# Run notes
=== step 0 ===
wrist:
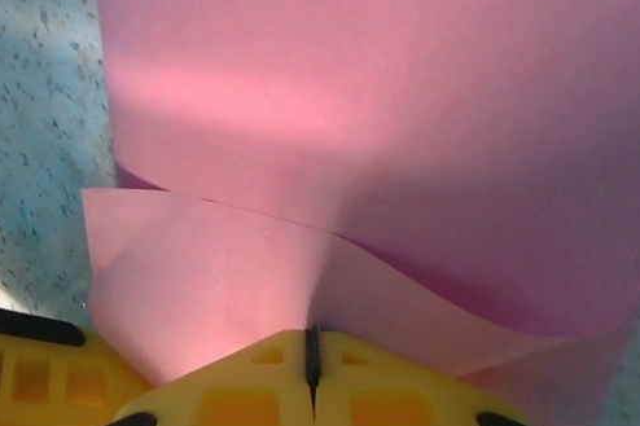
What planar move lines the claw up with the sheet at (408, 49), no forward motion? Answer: Correction is 1.2 cm to the right and 5.7 cm up.
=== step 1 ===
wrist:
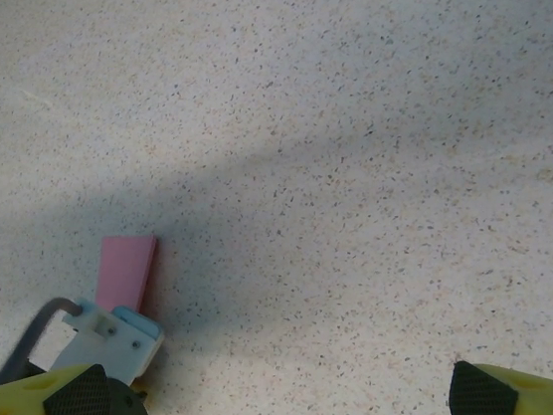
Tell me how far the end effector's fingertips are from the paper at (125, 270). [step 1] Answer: Looks like 32.5 cm.
